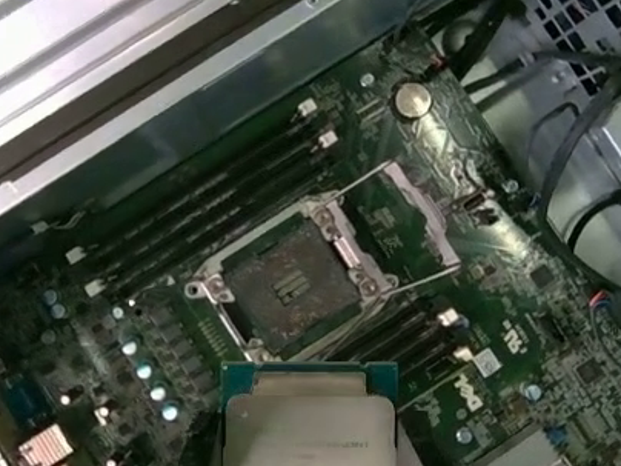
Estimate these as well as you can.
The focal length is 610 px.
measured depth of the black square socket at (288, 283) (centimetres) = 33.9
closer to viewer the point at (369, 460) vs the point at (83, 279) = point at (369, 460)
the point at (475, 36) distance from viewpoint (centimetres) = 35.7
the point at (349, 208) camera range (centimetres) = 34.4
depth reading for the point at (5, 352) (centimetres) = 32.6
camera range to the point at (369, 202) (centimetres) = 34.5
